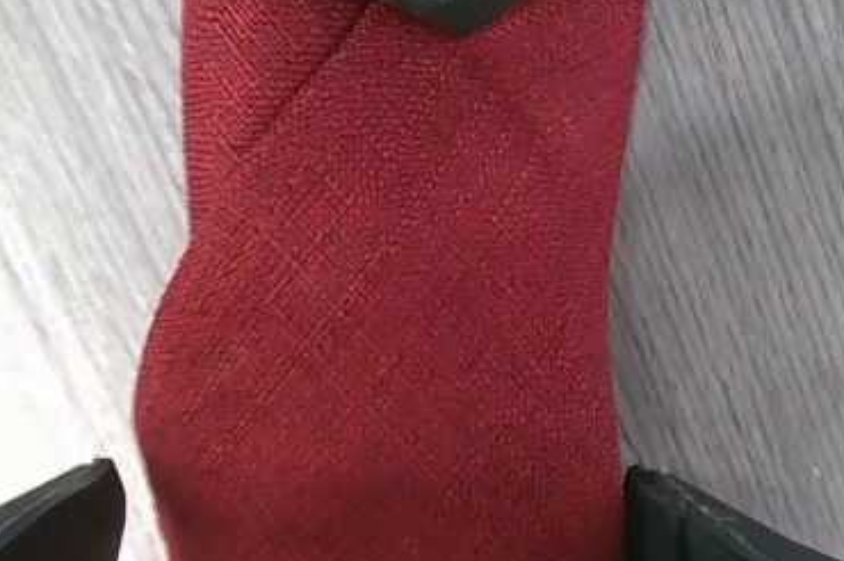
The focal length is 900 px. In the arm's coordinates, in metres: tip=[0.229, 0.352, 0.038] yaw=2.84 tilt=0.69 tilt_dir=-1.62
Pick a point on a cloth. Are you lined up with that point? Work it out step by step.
Cloth: at (375, 418)
Spot straight below the gripper: (369, 496)
Gap right in the picture ~ 0.006 m
Gap up in the picture ~ 0.020 m
Picture right, in the arm's axes = (cos(yaw), sin(yaw)) = (cos(2.84), sin(2.84)) = (-0.955, 0.297)
Picture up, in the arm's axes = (-sin(yaw), cos(yaw)) = (-0.297, -0.955)
Move = gap right * picture right + gap up * picture up = 0.006 * (-0.955, 0.297) + 0.020 * (-0.297, -0.955) = (-0.012, -0.017) m
Goal = tip + move = (0.229, 0.352) + (-0.012, -0.017) = (0.217, 0.335) m
Length of the move = sqrt((-0.012)**2 + (-0.017)**2) = 0.021 m
Lined up (within 0.02 m)? 0.021 >= 0.02, so no
